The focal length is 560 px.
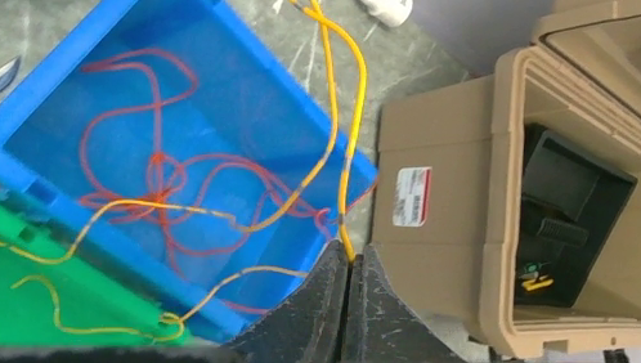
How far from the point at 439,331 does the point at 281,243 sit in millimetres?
264

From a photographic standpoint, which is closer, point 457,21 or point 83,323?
point 83,323

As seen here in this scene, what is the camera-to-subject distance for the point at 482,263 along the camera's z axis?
0.43 metres

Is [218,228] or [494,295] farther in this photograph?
[218,228]

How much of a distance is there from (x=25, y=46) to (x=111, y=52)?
5.1cm

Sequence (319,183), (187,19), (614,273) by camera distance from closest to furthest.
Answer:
(187,19) → (319,183) → (614,273)

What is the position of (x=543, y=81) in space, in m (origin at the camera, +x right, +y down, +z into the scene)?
(0.194, -0.087, 0.465)

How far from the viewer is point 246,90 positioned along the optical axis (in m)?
0.38

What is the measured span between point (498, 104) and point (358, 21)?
0.628 feet

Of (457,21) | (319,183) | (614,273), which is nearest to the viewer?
(319,183)

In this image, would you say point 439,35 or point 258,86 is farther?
point 439,35

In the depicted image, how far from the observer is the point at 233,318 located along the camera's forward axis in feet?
1.06

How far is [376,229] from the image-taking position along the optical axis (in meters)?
0.54

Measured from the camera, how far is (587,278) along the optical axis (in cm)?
75.2

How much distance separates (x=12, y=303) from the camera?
0.35m

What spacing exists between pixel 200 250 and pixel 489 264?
8.66 inches

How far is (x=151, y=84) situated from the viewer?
16.24 inches

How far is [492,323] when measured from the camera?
40.3cm

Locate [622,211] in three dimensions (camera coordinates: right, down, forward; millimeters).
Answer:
(422, 42, 734)

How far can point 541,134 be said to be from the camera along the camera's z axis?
0.54 meters

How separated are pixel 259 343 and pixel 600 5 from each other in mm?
397

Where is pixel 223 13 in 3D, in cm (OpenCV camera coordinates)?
(-5.5, -9.7, 32.9)

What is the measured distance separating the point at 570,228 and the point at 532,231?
0.251 ft
